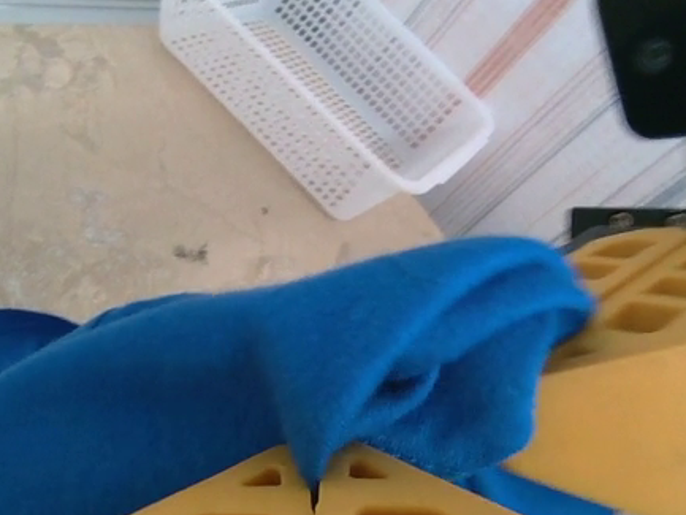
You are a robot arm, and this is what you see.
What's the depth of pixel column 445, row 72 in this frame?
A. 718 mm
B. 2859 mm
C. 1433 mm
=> A
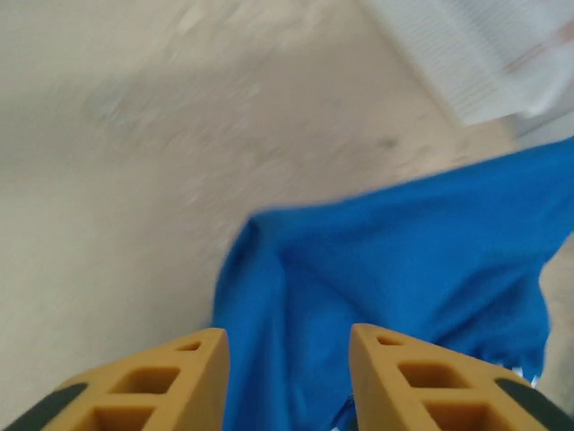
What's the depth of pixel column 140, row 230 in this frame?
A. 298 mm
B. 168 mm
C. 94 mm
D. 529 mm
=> A
